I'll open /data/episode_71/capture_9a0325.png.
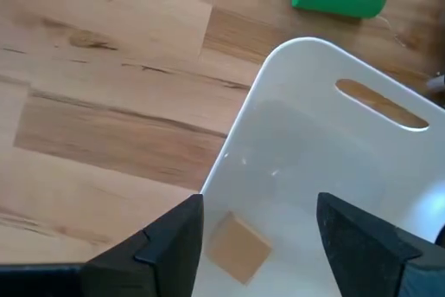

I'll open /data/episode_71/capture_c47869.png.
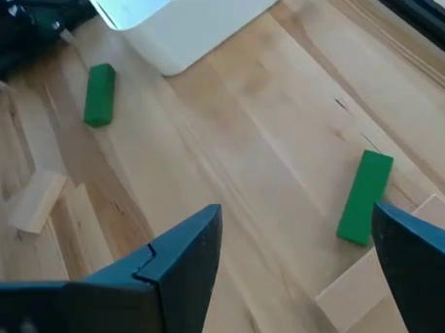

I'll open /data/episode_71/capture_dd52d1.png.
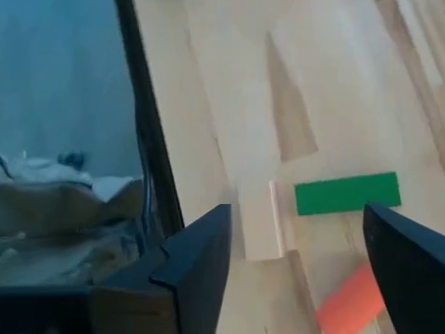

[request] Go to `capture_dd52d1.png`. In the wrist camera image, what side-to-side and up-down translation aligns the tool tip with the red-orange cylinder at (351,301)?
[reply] For the TCP to aim directly at the red-orange cylinder at (351,301), the required in-plane correction is 45 mm right and 116 mm down.
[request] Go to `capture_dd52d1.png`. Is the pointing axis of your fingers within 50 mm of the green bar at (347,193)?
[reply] no
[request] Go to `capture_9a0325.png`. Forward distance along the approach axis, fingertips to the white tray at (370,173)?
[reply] The approach depth from the fingertips to the white tray at (370,173) is about 104 mm.
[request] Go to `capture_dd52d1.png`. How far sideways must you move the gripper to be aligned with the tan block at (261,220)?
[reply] Relative to the jaws, the side-to-side position of the tan block at (261,220) is 18 mm left.
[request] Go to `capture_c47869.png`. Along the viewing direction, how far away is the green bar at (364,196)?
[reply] The range from the camera to the green bar at (364,196) is 248 mm.
